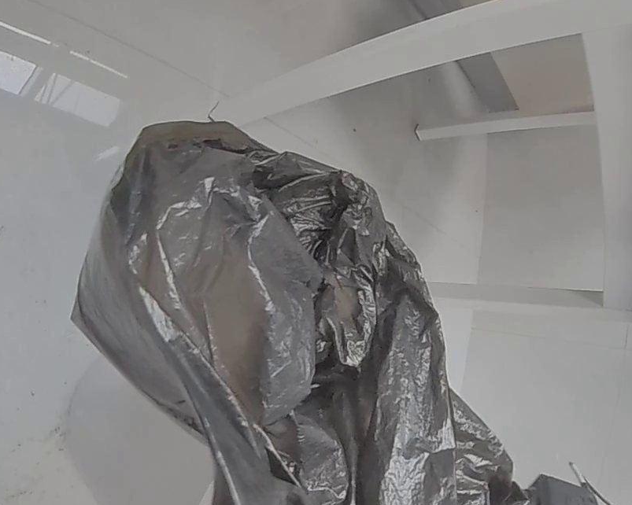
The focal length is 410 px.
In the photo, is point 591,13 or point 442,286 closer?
point 591,13

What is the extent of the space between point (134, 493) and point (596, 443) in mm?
987

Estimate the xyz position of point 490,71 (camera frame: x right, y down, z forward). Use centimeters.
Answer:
(44.4, -45.1, 94.8)

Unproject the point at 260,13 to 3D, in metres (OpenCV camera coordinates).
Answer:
(-0.062, -0.305, 0.472)

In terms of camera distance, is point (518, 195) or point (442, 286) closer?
point (442, 286)

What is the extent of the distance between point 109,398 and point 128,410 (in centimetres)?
2.5

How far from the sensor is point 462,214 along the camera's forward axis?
3.254ft

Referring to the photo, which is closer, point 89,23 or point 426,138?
point 89,23

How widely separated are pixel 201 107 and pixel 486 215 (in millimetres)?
936

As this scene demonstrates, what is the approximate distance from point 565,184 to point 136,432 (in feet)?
3.657

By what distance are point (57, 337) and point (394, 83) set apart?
69.3 centimetres

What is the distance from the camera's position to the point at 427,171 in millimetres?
835

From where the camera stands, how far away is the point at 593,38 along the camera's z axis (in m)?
0.210

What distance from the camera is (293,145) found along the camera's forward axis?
53.6 cm

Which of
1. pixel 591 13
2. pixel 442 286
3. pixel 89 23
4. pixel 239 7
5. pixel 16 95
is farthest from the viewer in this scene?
pixel 442 286

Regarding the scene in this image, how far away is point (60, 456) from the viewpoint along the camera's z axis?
293 mm

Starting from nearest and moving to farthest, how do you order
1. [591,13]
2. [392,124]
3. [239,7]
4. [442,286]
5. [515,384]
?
1. [591,13]
2. [239,7]
3. [442,286]
4. [392,124]
5. [515,384]

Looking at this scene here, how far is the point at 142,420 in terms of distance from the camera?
357 mm

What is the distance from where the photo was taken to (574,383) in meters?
0.879

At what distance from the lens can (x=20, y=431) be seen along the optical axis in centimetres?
26.7

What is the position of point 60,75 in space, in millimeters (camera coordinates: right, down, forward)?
(-215, -157, 293)

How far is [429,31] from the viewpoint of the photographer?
0.259 metres

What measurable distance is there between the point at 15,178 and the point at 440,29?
335 millimetres
